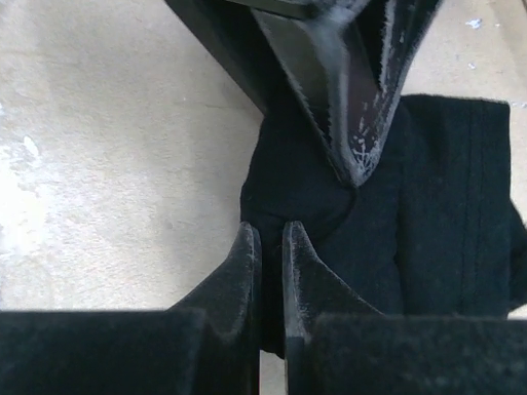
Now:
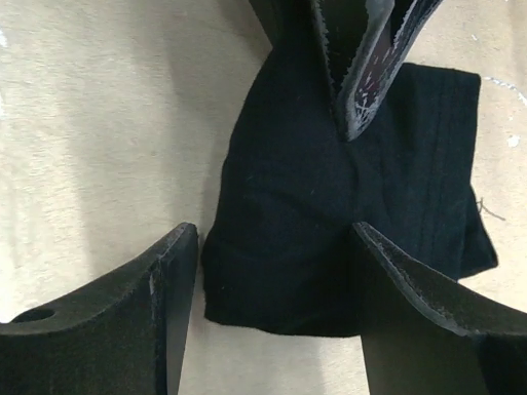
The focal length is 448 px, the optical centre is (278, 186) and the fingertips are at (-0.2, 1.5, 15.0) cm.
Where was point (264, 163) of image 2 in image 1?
[275, 219]
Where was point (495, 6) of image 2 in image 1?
[487, 33]
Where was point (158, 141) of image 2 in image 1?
[173, 214]
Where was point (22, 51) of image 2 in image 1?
[50, 156]
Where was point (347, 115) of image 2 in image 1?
[346, 163]
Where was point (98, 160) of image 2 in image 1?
[120, 239]
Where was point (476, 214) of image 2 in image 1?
[525, 236]
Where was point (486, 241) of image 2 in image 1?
out of view
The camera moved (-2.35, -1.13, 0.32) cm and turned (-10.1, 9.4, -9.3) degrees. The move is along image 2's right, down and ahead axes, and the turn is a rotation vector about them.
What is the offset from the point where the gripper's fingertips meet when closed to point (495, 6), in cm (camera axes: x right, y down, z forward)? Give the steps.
Match in image 1: (487, 33)
Lens distortion: small
Corrected for the turn = (487, 33) rotated by (10.1, -9.4, 9.3) degrees = (442, -16)
Parallax in x = 442 - 495 = -53 px
Pixels from centre = 442 - 278 = 164 px
Depth = (focal length * move right - pixels from centre * move ahead) / parallax = (448 * (-2.35) - 164 * 0.32) / (-53) = (-1052.8 - 52.48) / (-53) = -1105.28 / (-53) = 20.9 cm
Right of the camera = (x - centre x) * depth / focal length = (495 - 278) * 20.9 / 448 = 10.1 cm
Down from the camera = (y - centre y) * depth / focal length = (6 - 186) * 20.9 / 448 = -8.4 cm
From the fingertips = (right, down, depth) - fingertips = (10.1, -8.4, 20.9) - (-0.2, 1.5, 15.0) = (10.3, -9.9, 5.9) cm
Between the fingers? no
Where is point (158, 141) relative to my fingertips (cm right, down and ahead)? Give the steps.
Match in image 1: (173, 214)
Lens distortion: small
Corrected for the turn = (173, 214) rotated by (10.1, -9.4, 9.3) degrees = (94, 110)
Parallax in x = 94 - 158 = -64 px
Pixels from centre = 94 - 278 = -184 px
Depth = (focal length * move right - pixels from centre * move ahead) / parallax = (448 * (-2.35) - (-184) * 0.32) / (-64) = (-1052.8 - (-58.88)) / (-64) = -993.92 / (-64) = 15.5 cm
Right of the camera = (x - centre x) * depth / focal length = (158 - 278) * 15.5 / 448 = -4.2 cm
Down from the camera = (y - centre y) * depth / focal length = (141 - 186) * 15.5 / 448 = -1.6 cm
From the fingertips = (right, down, depth) - fingertips = (-4.2, -1.6, 15.5) - (-0.2, 1.5, 15.0) = (-4.0, -3.1, 0.5) cm
Between the fingers? no
